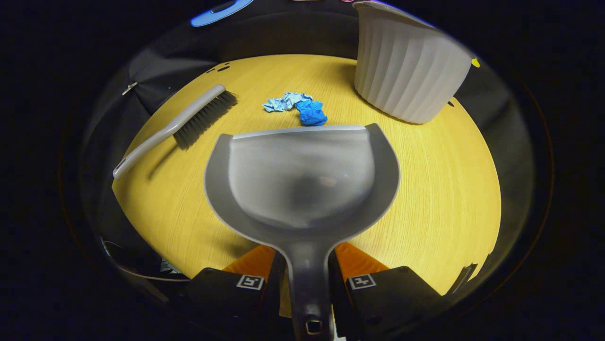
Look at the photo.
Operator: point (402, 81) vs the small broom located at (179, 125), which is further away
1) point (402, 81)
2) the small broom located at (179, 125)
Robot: 2)
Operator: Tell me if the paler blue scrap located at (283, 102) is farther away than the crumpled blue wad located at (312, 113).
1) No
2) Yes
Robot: 2)
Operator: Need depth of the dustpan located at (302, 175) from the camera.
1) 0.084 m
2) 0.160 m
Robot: 2)
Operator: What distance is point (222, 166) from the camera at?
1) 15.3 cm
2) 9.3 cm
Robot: 1)
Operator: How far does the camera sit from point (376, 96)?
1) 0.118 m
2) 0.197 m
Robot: 2)
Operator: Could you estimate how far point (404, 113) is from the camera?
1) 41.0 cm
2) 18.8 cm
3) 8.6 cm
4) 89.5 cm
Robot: 2)
